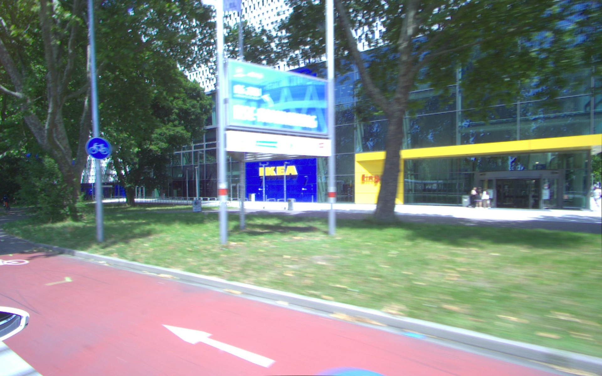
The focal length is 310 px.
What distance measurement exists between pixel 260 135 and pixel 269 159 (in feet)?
7.53

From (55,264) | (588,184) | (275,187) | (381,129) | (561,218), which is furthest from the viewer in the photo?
(381,129)

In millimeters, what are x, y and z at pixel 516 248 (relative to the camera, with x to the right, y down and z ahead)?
(4788, 1164, 6865)

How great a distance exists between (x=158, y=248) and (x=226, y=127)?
3.20 metres

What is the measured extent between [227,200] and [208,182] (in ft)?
131

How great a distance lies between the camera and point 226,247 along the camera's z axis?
7.10 meters

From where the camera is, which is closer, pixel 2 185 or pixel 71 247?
pixel 71 247

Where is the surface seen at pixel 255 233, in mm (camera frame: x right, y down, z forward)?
(-1393, 1165, 9408)

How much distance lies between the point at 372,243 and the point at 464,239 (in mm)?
2771

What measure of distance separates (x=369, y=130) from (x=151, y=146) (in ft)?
112

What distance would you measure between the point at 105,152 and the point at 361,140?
47.3 m

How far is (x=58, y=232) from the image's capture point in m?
10.2

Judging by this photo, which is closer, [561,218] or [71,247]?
[71,247]

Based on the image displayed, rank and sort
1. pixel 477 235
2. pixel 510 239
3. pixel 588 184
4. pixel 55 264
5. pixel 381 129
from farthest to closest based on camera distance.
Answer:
1. pixel 381 129
2. pixel 588 184
3. pixel 477 235
4. pixel 510 239
5. pixel 55 264

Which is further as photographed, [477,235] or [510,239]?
[477,235]

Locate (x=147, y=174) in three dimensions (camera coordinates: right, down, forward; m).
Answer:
(-17.97, -2.12, 35.85)

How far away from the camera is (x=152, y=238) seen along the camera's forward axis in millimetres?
8569

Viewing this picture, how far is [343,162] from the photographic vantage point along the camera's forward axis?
5406 centimetres

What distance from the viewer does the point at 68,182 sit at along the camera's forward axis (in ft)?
44.9

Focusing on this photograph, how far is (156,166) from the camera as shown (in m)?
35.6

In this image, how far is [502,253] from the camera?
649 cm

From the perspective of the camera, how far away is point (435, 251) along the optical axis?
6587 mm

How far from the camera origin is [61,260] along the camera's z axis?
23.3 ft
